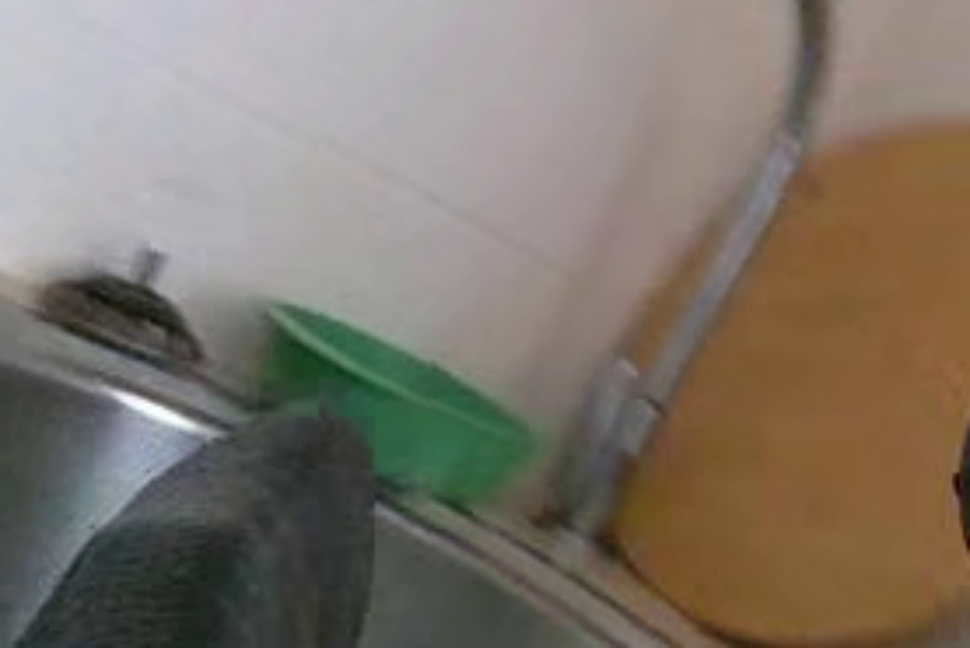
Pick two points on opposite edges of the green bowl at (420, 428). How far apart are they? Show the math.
True size ~ 12.7 cm
Endpoints: (272, 336), (506, 482)
Apparent size = sqrt((506 - 272)**2 + (482 - 336)**2) = 276 px
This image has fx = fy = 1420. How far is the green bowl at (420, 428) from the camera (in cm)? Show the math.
Depth = focal length * true size / apparent size = 1420 * 12.7 / 276 = 65.3 cm
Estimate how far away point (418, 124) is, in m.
0.70
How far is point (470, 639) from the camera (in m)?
0.58
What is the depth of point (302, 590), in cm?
7.9
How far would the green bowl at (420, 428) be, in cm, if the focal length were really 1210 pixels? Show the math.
Depth = focal length * true size / apparent size = 1210 * 12.7 / 276 = 55.7 cm
